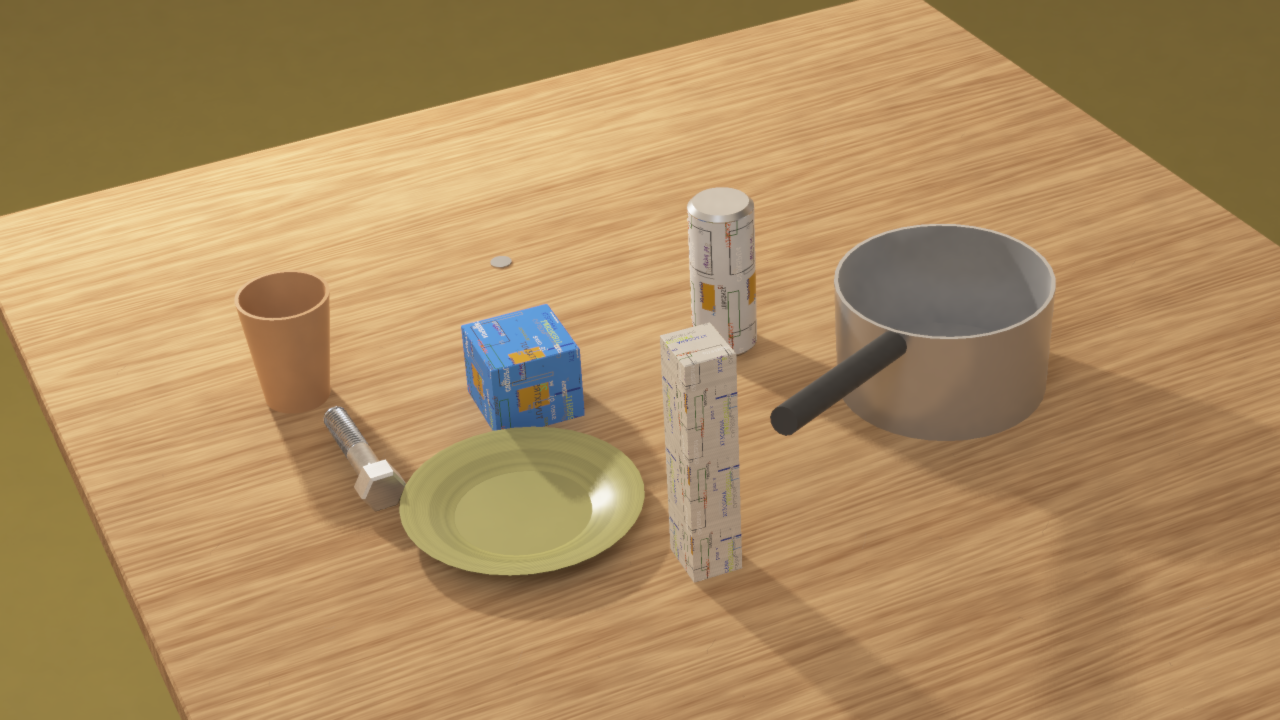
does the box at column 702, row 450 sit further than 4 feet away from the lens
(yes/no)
Yes.
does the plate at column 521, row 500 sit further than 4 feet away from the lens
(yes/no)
Yes.
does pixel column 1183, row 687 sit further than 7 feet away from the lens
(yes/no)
No.
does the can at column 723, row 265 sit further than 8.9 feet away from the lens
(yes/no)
No.
